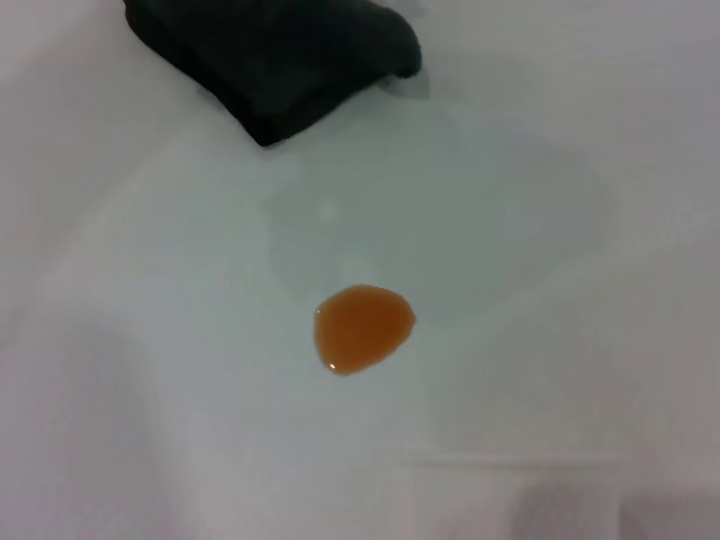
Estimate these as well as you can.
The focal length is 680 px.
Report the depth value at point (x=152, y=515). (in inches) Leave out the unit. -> 9.5
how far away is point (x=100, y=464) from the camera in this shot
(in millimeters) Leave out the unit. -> 247
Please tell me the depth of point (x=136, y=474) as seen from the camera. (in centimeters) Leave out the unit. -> 24.6
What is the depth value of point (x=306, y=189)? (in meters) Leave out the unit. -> 0.291
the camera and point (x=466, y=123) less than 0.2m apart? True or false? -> False
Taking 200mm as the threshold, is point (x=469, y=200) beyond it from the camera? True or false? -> True
